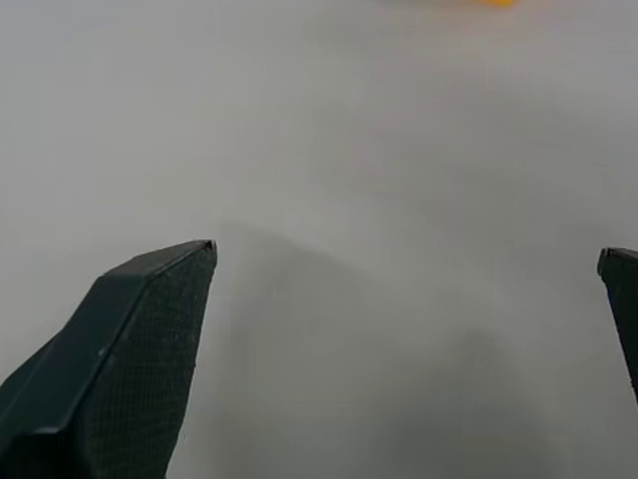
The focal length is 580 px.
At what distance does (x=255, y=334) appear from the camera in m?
0.110

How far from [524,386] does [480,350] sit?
10mm

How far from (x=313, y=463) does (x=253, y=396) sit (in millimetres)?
16

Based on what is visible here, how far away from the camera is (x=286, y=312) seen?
0.114 m

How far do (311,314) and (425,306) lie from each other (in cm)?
2.3

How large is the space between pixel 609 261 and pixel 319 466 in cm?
6.0

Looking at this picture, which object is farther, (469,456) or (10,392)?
(469,456)

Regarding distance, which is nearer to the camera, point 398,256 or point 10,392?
point 10,392

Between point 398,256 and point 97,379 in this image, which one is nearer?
point 97,379

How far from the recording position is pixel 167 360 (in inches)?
3.10

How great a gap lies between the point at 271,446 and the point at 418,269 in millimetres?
48

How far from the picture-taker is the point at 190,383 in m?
0.094

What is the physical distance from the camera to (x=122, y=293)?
0.238ft

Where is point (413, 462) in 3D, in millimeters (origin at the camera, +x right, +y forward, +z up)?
(16, 95, -37)

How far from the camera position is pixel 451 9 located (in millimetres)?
184

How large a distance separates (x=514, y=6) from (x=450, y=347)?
13.2cm

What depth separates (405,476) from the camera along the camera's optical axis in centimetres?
9.3

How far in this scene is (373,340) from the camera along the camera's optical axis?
0.362 feet

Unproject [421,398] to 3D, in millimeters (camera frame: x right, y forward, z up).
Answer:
(18, 102, -29)

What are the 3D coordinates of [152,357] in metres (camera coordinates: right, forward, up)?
(-0.021, 0.074, -0.015)

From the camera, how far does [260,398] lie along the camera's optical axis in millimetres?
101
